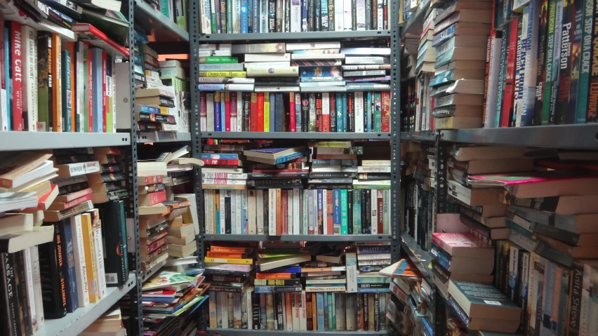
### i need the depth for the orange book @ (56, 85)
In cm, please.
123.5 centimetres

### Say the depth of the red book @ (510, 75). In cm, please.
111.3 centimetres

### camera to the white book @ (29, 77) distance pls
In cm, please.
115.7 centimetres

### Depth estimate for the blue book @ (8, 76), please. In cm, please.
110.0 centimetres

